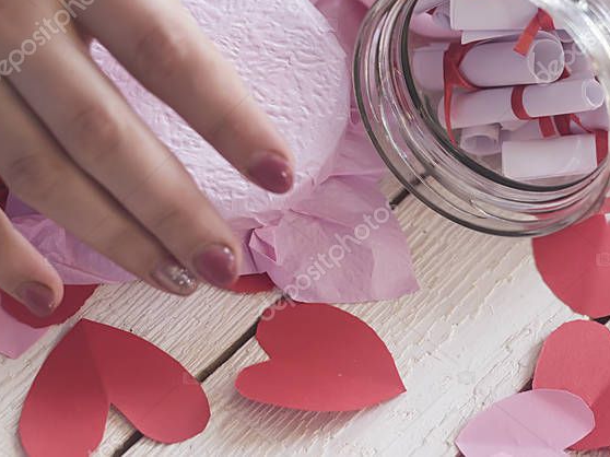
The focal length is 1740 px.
Query: Calculate the distance from the glass jar at (563, 31) to the rolled paper note at (528, 102). Answer in cm. Digits only.
Result: 2.4
Query: Quick check: how far is the red paper heart at (318, 361) from the jar neck at (432, 143), in cm? Digits only.
Result: 7.5
Query: What would the rolled paper note at (528, 102) measure tip to tip, in cm? Digits only.
Result: 4.6
